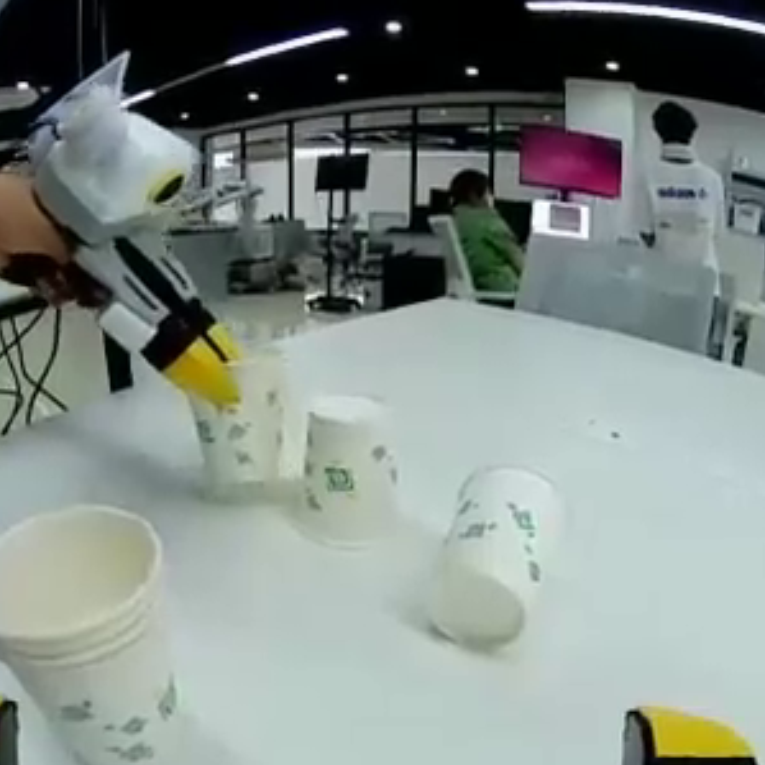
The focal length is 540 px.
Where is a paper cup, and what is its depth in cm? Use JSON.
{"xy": [351, 474], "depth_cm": 32.8}
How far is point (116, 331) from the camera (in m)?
0.279
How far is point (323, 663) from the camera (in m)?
0.256
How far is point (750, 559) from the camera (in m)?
0.309
